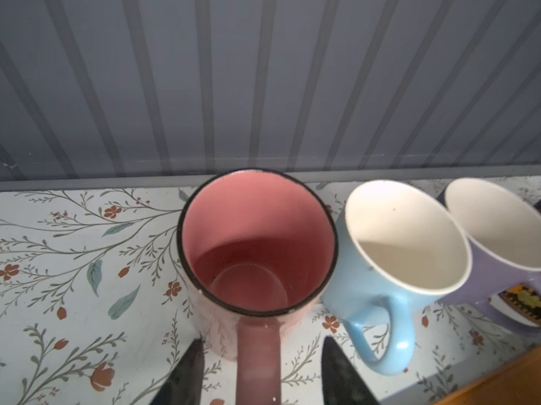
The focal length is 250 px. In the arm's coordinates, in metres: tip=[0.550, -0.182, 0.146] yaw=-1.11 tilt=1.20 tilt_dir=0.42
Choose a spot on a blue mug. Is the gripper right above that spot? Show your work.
Blue mug: pixel (393, 255)
Where the gripper would land: (256, 365)
Gap right in the image ~ 0.121 m
Gap up in the image ~ 0.089 m
Image right, in the arm's axes = (cos(yaw), sin(yaw)) = (cos(-1.11), sin(-1.11)) = (0.445, -0.896)
Image up, in the arm's axes = (-sin(yaw), cos(yaw)) = (0.896, 0.445)
Move = gap right * image right + gap up * image up = 0.121 * (0.445, -0.896) + 0.089 * (0.896, 0.445) = (0.134, -0.069) m
Target = tip + move = (0.550, -0.182) + (0.134, -0.069) = (0.684, -0.251) m
Distance to move = sqrt(0.134**2 + (-0.069)**2) = 0.151 m
Lined up (within 0.02 m)? 0.151 >= 0.02, so no
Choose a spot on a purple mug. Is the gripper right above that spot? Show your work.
Purple mug: pixel (503, 232)
Where the gripper would land: (256, 365)
Gap right in the image ~ 0.232 m
Gap up in the image ~ 0.112 m
Image right, in the arm's axes = (cos(yaw), sin(yaw)) = (cos(-1.11), sin(-1.11)) = (0.445, -0.896)
Image up, in the arm's axes = (-sin(yaw), cos(yaw)) = (0.896, 0.445)
Move = gap right * image right + gap up * image up = 0.232 * (0.445, -0.896) + 0.112 * (0.896, 0.445) = (0.204, -0.158) m
Target = tip + move = (0.550, -0.182) + (0.204, -0.158) = (0.754, -0.340) m
Distance to move = sqrt(0.204**2 + (-0.158)**2) = 0.258 m
Lined up (within 0.02 m)? 0.258 >= 0.02, so no
